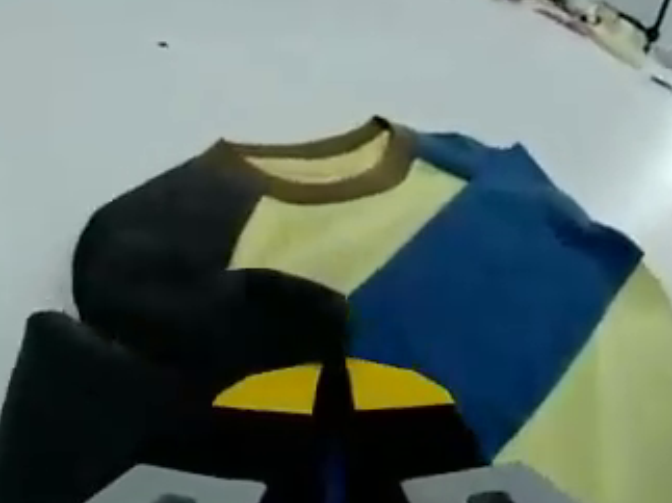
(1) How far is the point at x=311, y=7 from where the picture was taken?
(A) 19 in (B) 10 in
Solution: A
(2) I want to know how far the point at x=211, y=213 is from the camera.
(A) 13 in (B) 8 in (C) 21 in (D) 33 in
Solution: B
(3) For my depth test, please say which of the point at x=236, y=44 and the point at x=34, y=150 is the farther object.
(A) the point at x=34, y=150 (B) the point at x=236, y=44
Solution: B
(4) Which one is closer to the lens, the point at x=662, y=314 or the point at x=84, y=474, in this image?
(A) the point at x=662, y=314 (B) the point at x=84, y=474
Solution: B
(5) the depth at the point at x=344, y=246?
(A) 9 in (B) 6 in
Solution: A
